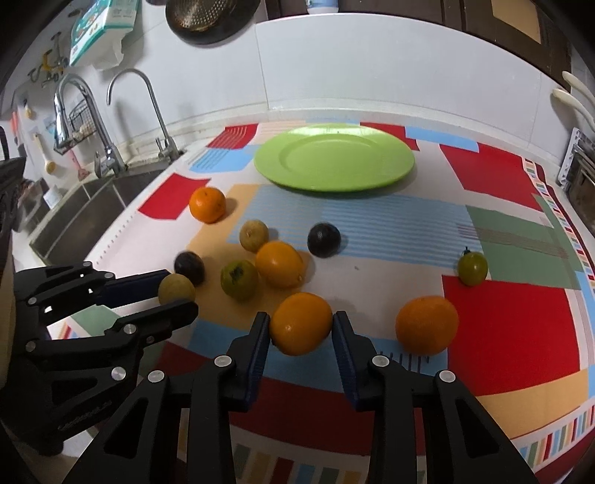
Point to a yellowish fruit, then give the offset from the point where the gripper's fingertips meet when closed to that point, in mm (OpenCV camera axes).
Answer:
(254, 234), offset (-40, -54, 56)

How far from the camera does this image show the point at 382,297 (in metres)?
0.16

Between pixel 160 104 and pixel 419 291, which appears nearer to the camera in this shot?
pixel 419 291

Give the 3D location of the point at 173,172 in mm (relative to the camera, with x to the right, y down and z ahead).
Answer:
(-210, -137, 317)

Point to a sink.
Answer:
[74,208]

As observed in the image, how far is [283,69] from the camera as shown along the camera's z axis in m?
0.33

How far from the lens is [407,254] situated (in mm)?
180

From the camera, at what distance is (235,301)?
0.17m

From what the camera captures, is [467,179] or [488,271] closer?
[488,271]

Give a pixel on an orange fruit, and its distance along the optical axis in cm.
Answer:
(300, 323), 10.4 cm

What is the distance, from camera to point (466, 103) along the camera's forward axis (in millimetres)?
274

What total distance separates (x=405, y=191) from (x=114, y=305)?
29.5cm

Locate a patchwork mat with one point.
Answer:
(501, 324)

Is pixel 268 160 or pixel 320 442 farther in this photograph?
pixel 268 160

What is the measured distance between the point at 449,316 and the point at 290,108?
0.45m

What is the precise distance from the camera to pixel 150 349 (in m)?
0.14

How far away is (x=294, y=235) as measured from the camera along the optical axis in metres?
0.21

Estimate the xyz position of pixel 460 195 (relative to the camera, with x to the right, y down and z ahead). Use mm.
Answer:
(200, -76, 229)

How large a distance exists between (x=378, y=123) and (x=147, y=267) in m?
0.43

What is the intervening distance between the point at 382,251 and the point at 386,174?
10.9 centimetres

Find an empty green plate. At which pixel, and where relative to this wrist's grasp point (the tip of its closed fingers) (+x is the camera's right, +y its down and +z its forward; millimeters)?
(334, 158), offset (45, -170, 164)

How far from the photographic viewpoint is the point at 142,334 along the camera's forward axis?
0.09 metres
